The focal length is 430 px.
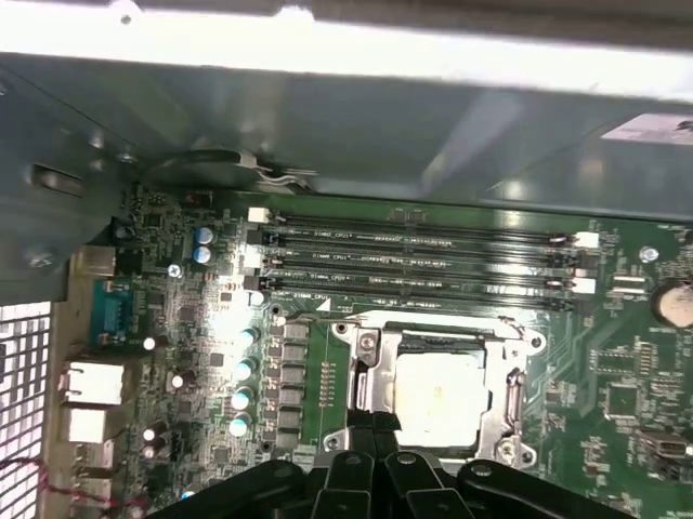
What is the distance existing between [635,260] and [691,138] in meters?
0.125

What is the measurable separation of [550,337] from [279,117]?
0.167 meters

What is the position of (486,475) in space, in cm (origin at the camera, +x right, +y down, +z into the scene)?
(3.5, 5.2, 10.6)

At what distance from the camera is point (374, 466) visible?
0.108m

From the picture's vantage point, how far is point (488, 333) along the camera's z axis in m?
0.206

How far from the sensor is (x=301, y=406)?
208mm

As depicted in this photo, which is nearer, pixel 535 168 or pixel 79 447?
pixel 535 168

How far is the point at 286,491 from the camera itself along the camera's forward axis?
0.100 metres

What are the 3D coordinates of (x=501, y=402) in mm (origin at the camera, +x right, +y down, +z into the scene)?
(74, 65, 202)

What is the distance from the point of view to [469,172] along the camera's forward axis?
0.151 metres

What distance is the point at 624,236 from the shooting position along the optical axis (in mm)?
209

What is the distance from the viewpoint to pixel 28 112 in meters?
0.110

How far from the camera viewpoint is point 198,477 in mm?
208

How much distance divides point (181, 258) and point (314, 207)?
0.070 m

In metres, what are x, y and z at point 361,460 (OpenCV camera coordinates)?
(0.004, 0.050, 0.109)

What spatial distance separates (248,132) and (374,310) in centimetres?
10.7

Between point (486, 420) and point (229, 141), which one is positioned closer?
point (229, 141)

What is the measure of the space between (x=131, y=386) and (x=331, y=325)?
0.310 ft

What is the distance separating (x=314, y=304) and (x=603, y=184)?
13.1cm

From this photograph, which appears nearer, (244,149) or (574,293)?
(244,149)

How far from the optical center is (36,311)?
0.535 feet
